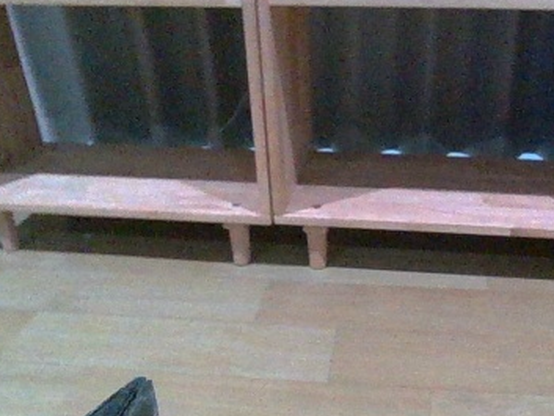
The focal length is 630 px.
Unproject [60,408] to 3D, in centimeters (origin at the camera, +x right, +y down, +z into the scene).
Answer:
(-29.4, 27.5, 87.0)

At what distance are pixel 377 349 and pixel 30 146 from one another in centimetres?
84.5

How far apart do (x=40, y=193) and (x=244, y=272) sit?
40.6 cm

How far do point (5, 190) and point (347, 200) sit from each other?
2.092 ft

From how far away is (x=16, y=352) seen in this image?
98.4 centimetres

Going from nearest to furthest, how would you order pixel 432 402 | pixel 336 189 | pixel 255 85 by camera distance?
1. pixel 432 402
2. pixel 255 85
3. pixel 336 189

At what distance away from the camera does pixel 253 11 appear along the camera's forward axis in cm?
91.9

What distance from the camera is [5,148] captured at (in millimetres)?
1290

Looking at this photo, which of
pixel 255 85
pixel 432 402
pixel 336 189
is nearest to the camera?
pixel 432 402

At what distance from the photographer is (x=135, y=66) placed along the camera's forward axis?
130.6cm

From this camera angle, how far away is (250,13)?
922 millimetres

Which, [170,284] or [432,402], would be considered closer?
[432,402]

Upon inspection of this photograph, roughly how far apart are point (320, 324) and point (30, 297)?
1.656ft

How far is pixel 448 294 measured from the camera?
1038mm

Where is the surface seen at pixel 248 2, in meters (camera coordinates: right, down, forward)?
(-0.037, -0.287, 0.913)

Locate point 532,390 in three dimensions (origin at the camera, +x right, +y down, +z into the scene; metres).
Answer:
(0.358, 0.255, 0.824)

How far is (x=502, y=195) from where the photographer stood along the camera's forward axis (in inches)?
43.20

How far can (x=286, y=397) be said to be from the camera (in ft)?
2.801

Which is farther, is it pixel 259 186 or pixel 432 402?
pixel 259 186

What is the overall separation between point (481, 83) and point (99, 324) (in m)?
0.832

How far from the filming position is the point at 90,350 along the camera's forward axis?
38.29 inches

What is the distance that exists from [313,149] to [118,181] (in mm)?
380
